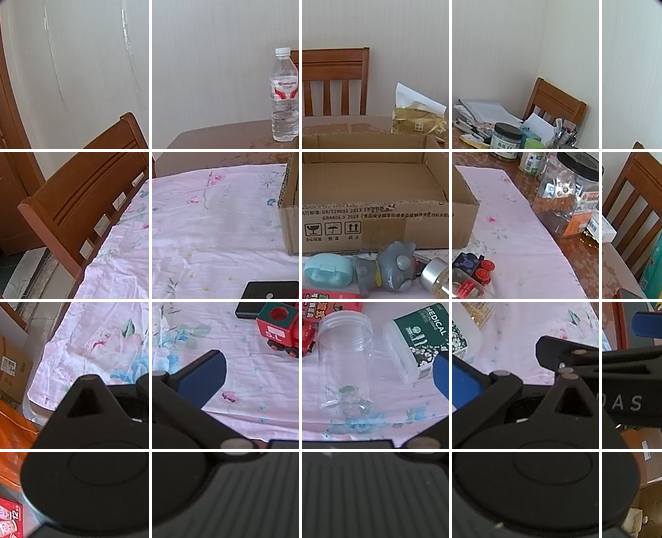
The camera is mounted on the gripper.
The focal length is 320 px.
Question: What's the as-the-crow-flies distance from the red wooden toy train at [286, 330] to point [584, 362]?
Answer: Roughly 23.6 centimeters in a straight line.

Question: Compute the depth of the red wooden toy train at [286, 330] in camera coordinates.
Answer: Depth: 28.1 centimeters.

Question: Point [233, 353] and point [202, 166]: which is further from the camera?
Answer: Probably point [202, 166].

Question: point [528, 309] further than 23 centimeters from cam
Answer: yes

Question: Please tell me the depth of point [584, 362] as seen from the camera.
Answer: Approximately 9.9 centimeters.

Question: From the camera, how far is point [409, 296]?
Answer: About 36.4 centimeters from the camera.

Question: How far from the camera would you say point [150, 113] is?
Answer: I'd say 126.5 centimeters.

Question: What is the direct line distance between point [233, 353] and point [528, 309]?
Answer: I get 35.5 centimeters.

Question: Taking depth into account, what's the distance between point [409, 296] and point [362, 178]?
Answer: roughly 25.6 centimeters

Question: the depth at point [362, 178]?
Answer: I'd say 53.1 centimeters.

